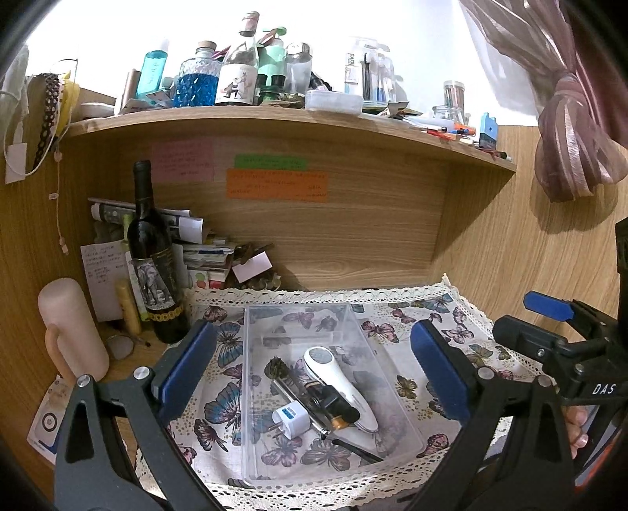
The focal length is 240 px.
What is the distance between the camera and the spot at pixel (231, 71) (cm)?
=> ~22.6 cm
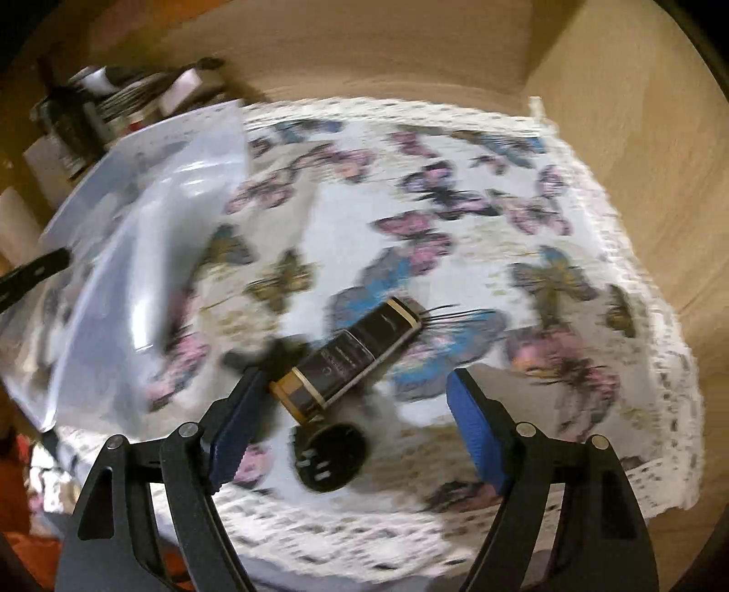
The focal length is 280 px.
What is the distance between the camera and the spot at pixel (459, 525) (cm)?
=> ~9.0 cm
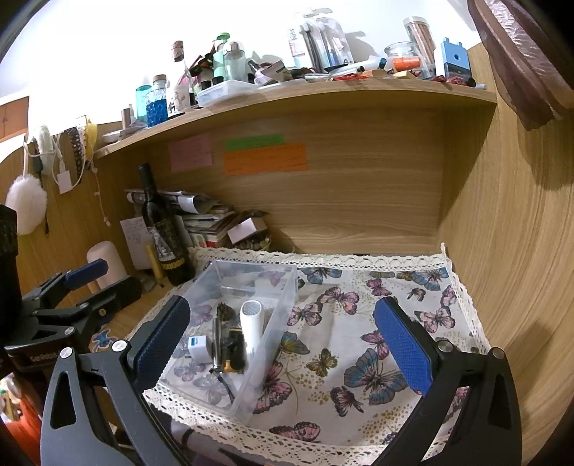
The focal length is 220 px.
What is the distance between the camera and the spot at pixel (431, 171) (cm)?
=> ~39.1 cm
